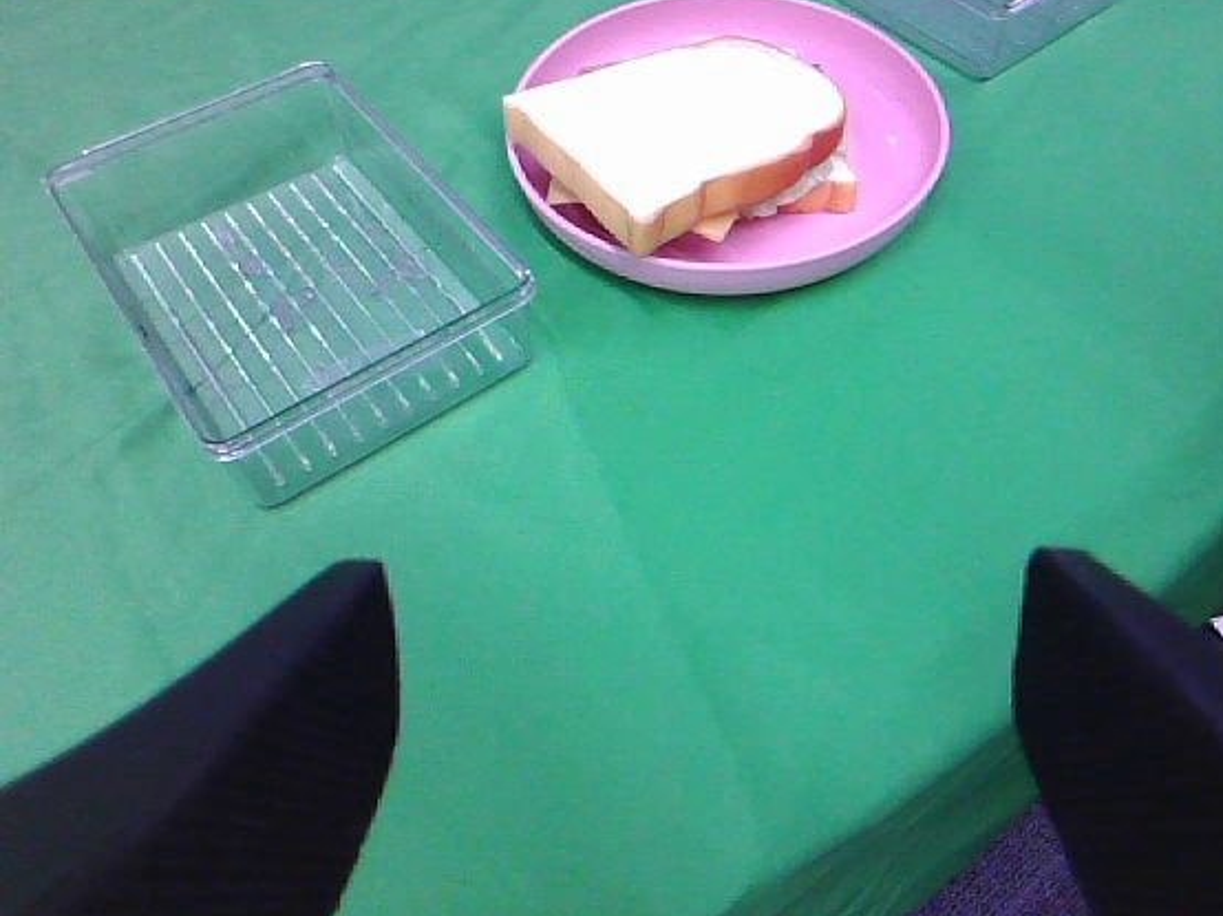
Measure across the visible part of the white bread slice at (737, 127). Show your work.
True span ~ 13.8 cm
Endpoints: (556, 179), (843, 97)
Span in the image = sqrt((843 - 556)**2 + (179 - 97)**2) = 298 px
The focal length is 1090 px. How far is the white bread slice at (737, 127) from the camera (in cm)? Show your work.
Depth = focal length * true span / span in the image = 1090 * 13.8 / 298 = 50.5 cm
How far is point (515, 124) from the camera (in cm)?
49.9
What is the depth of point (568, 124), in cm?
48.5
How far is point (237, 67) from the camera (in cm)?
60.0
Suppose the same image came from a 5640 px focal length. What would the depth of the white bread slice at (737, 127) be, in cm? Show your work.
Depth = focal length * true span / span in the image = 5640 * 13.8 / 298 = 261.2 cm
